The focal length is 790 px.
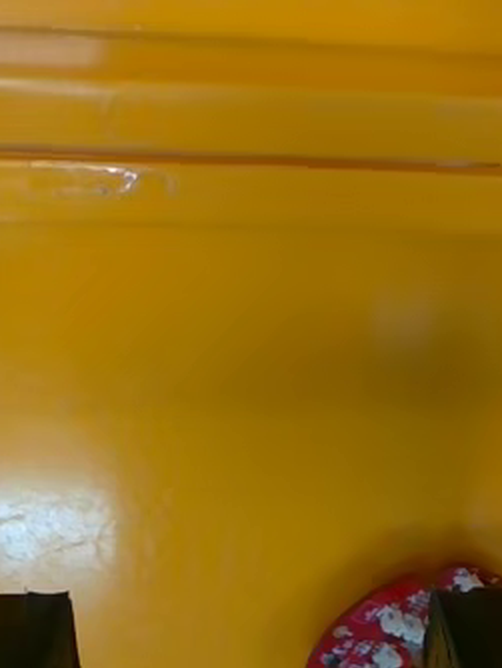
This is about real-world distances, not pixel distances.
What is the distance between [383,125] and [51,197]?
7.5 cm

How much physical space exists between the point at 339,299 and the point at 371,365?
28mm

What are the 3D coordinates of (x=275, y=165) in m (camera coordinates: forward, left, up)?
(0.173, -0.005, 0.038)

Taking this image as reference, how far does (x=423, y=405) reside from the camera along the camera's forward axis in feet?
0.918

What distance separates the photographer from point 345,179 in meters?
0.176

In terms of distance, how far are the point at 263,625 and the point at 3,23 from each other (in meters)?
0.233

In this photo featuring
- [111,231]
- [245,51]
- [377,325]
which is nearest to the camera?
[245,51]

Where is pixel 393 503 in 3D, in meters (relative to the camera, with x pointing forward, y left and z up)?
(0.296, -0.052, -0.061)

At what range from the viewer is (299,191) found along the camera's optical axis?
17.6cm

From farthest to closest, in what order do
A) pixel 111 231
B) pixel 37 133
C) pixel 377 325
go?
pixel 377 325, pixel 111 231, pixel 37 133

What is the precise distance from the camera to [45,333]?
9.86 inches

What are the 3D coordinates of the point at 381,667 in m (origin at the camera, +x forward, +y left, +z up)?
(0.306, -0.048, -0.123)

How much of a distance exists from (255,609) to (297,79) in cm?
20.9

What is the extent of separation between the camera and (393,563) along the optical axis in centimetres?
30.8

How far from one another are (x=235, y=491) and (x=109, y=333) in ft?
0.246

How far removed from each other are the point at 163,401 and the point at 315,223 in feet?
0.353

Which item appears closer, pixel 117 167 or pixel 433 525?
pixel 117 167

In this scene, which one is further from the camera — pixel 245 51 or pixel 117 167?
pixel 245 51

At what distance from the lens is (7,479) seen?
271mm

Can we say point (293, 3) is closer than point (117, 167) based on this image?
No

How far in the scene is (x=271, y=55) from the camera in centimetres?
20.9

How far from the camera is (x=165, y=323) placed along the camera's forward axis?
0.833ft

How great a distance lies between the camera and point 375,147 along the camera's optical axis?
174 mm
